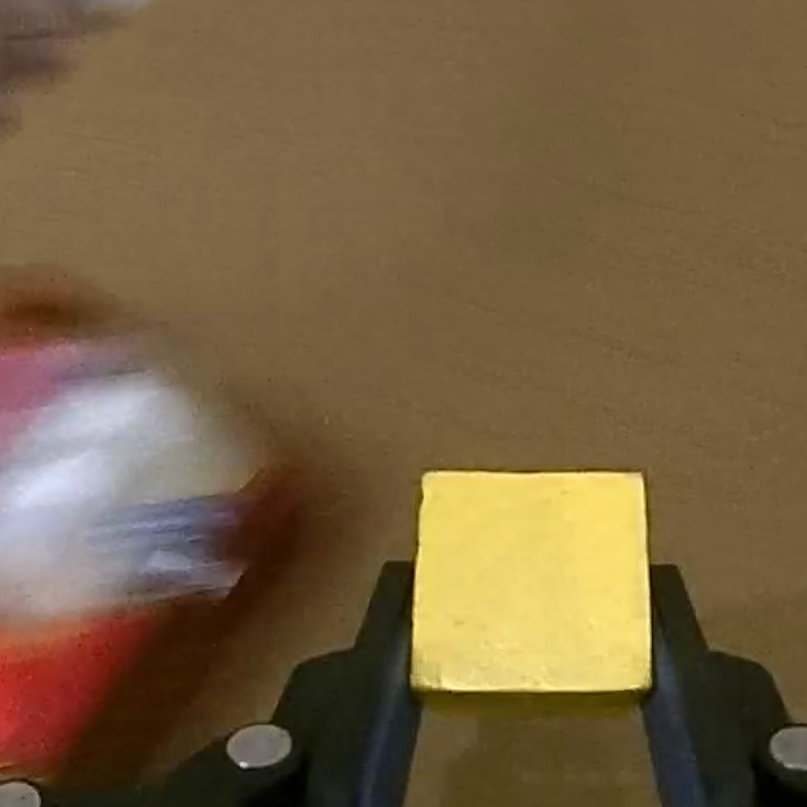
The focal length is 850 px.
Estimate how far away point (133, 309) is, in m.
0.285
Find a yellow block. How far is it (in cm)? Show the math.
Position in the image: (530, 578)
Edge pixels: (415, 582), (647, 584)
Apparent size = √((647 − 415)² + (584 − 582)²) = 232 px
Physical size ≈ 2.8 cm
Distance = focal length × physical size ÷ apparent size = 850 × 2.8 ÷ 232 = 10.3 cm
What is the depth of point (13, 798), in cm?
6.3
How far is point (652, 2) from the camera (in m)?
0.320
